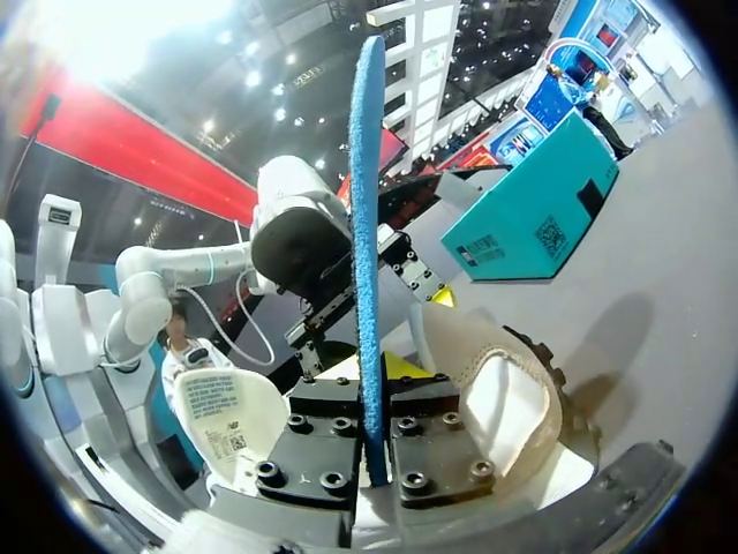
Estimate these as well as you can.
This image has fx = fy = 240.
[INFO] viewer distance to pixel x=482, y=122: 6.41 metres
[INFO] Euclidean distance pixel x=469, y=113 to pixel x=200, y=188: 7.87 metres
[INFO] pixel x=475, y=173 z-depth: 2.56 metres
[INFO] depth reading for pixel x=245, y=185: 5.28 metres
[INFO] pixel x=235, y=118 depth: 3.93 metres
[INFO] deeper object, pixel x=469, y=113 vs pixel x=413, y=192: pixel x=469, y=113
